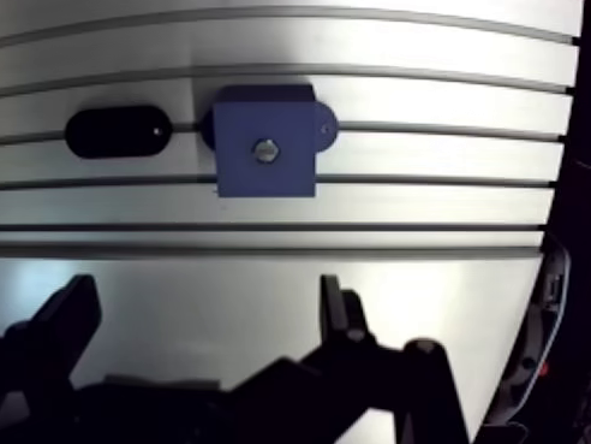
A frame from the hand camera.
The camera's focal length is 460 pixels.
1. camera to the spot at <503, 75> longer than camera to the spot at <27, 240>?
nope
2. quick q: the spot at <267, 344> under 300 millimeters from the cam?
nope
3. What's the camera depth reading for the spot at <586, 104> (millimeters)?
1298
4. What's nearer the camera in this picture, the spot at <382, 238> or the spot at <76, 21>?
spot at <76, 21>
